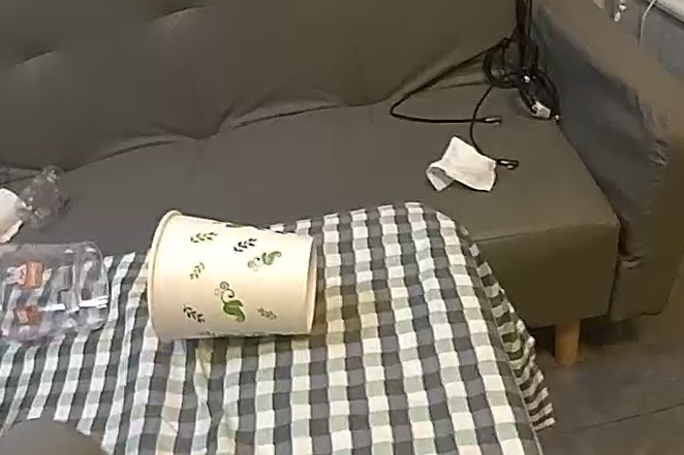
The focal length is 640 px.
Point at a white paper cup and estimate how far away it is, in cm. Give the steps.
Location: (220, 278)
Endpoints: (229, 224), (234, 336)
Size in pixels = √((234 − 229)² + (336 − 224)²) = 112 px
Physical size ≈ 5.8 cm
Distance = focal length × physical size ÷ size in pixels = 640 × 5.8 ÷ 112 = 33.1 cm
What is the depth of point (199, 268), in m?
0.309
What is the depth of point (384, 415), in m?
0.300
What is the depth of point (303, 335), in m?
0.347
